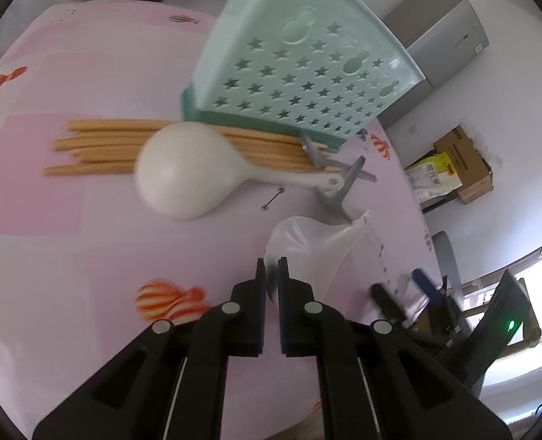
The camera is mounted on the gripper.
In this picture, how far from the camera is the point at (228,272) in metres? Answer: 0.129 m or so.
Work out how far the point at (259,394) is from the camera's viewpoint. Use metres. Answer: It's about 0.102 m away.
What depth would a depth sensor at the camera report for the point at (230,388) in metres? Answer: Roughly 0.097 m from the viewpoint.
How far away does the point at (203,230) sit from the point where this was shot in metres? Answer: The depth is 0.131 m.
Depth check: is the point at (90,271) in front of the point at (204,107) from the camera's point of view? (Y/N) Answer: Y
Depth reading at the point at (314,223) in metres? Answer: 0.161 m or so.
